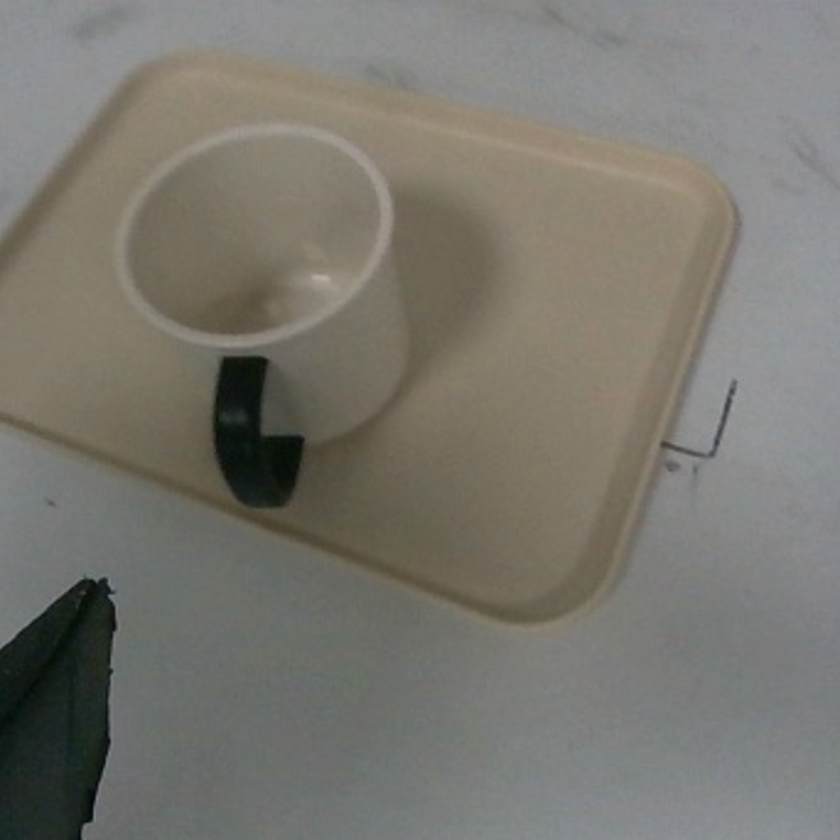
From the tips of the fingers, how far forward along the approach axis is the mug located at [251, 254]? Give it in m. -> About 0.304 m along the axis.
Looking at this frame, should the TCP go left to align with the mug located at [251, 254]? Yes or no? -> Yes.
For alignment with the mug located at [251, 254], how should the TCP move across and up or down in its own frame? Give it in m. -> The gripper should go 0.068 m left and 0.096 m down.
